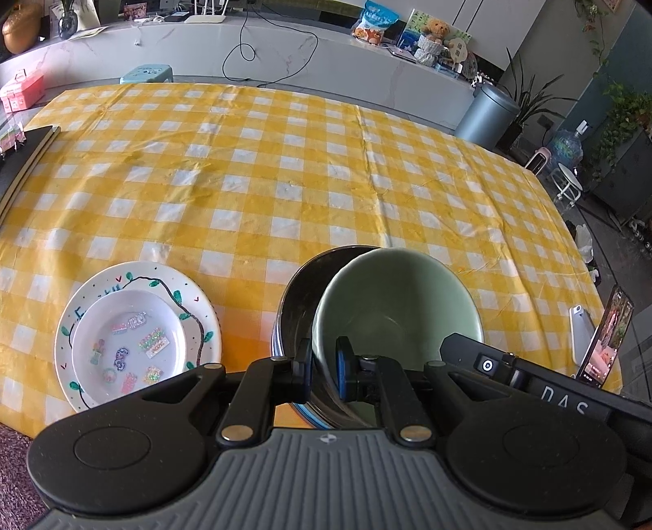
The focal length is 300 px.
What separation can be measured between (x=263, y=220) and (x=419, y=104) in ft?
4.91

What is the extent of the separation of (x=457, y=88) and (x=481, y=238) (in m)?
1.40

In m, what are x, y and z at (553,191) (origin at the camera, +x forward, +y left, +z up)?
(1.640, -1.587, 0.564)

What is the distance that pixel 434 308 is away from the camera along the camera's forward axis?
16.6 cm

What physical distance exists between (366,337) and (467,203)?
0.35 m

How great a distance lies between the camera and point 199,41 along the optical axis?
1020mm

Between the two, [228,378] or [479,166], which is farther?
[479,166]

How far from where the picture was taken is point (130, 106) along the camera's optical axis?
0.36 metres

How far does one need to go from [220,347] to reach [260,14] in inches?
64.53

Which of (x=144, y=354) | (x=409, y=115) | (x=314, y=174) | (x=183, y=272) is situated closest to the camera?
(x=144, y=354)

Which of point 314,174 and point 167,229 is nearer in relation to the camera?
point 167,229

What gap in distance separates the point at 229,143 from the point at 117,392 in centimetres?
31.8

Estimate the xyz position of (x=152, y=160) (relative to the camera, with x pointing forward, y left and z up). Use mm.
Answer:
(311, 212, 136)

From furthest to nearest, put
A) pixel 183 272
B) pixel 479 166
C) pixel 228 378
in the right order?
pixel 479 166
pixel 183 272
pixel 228 378

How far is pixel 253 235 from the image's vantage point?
290mm

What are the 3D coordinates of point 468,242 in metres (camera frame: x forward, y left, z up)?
(0.378, -0.191, 0.041)

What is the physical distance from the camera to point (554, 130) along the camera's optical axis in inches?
66.00

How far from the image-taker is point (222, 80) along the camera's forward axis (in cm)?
119.7

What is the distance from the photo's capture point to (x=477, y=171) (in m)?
0.50

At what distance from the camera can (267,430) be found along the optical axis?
2.41 inches

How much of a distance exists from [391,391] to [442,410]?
0.053 feet

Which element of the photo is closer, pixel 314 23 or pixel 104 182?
pixel 104 182

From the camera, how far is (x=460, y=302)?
156 millimetres
